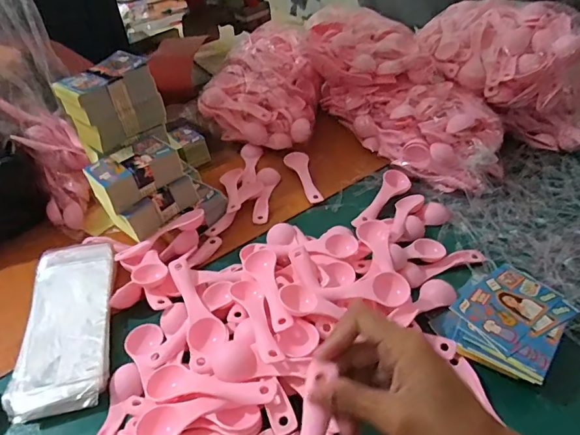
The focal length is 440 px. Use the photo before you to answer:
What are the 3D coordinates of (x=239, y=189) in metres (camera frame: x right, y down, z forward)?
(-0.070, -0.039, 0.604)

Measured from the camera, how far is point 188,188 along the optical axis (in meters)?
0.54

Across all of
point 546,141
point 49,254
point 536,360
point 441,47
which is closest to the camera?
point 536,360

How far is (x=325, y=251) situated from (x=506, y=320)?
184 mm

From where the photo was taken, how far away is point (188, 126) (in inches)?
26.84

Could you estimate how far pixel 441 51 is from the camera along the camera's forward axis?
0.69 meters

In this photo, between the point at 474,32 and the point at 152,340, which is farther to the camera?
the point at 474,32

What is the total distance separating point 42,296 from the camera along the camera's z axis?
0.47 m

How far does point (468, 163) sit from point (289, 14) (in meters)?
1.65

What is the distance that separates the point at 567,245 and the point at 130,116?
529 millimetres

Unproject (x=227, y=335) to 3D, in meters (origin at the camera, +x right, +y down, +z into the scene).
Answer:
(-0.060, 0.112, 0.414)

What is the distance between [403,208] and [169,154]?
0.29 m

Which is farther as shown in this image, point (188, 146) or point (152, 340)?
point (188, 146)

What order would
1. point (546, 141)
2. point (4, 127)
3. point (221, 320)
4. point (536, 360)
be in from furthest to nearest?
1. point (546, 141)
2. point (4, 127)
3. point (221, 320)
4. point (536, 360)

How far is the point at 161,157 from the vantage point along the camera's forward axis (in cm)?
50.1

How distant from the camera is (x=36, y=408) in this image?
1.242 feet

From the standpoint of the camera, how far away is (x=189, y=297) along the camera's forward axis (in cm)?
44.1

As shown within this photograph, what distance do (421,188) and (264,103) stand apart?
10.68 inches

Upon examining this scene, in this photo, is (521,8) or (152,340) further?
(521,8)

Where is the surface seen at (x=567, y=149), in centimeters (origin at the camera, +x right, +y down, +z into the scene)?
(39.5, -9.7, 62.1)

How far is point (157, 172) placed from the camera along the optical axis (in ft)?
1.64

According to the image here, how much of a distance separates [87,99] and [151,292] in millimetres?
221

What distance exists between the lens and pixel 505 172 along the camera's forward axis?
23.82 inches
